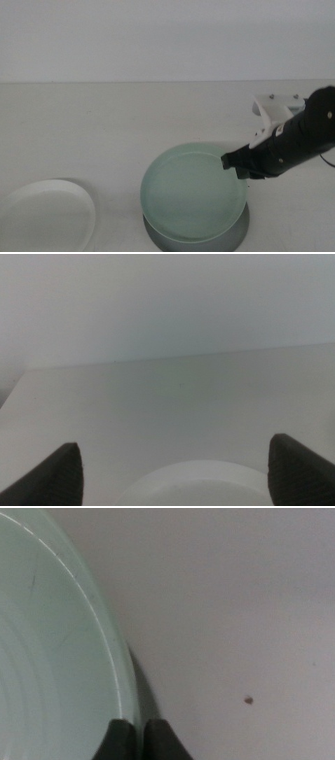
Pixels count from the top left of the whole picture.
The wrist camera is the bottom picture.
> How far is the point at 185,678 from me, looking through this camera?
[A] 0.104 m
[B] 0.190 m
B
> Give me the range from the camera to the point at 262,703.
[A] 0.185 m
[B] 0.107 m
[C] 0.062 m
A
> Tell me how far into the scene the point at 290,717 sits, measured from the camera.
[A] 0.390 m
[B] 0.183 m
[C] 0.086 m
B
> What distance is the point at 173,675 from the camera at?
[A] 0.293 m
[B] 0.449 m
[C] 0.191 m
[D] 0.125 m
C
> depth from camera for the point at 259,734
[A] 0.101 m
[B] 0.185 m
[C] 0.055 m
B
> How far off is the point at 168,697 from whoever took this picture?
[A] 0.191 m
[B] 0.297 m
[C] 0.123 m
A
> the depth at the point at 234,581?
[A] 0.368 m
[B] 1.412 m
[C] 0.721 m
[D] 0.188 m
D
